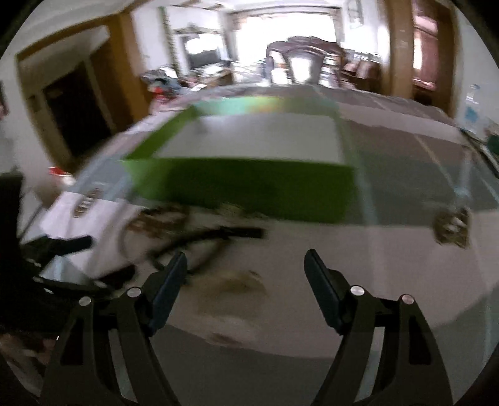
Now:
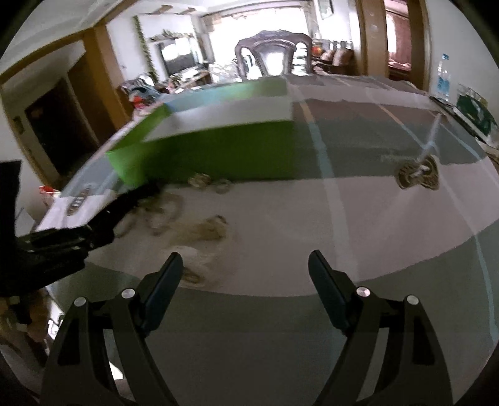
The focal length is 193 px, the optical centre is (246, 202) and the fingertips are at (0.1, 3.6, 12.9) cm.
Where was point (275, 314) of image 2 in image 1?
[307, 374]
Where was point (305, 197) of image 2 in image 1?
[348, 249]
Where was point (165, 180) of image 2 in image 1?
[189, 200]
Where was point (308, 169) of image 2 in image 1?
[351, 212]
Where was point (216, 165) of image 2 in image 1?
[252, 195]
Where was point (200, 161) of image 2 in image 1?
[233, 187]
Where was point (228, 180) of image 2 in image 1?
[263, 215]
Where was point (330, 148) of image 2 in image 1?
[375, 188]
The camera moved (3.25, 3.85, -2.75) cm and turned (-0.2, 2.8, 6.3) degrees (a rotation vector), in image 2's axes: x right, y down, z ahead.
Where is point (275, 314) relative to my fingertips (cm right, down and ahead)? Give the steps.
In image 1: (307, 374)
Lens distortion: too large to triangulate
Depth by eye ≈ 12.2 cm
Right of the camera ≈ 2.1 cm
Down from the camera ≈ 8.1 cm
From the fingertips = (right, down, depth) - fingertips = (2.1, 8.1, 12.2) - (0.1, 3.6, 12.9) = (2.0, 4.5, -0.7) cm
Between the fingers? no
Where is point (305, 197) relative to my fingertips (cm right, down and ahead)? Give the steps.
In image 1: (348, 249)
Lens distortion: too large to triangulate
Depth by eye ≈ 19.3 cm
Right of the camera ≈ 6.1 cm
Down from the camera ≈ -0.5 cm
From the fingertips = (right, down, depth) - fingertips = (6.1, -0.5, 19.3) - (0.1, 3.6, 12.9) = (6.0, -4.1, 6.4) cm
Between the fingers? no
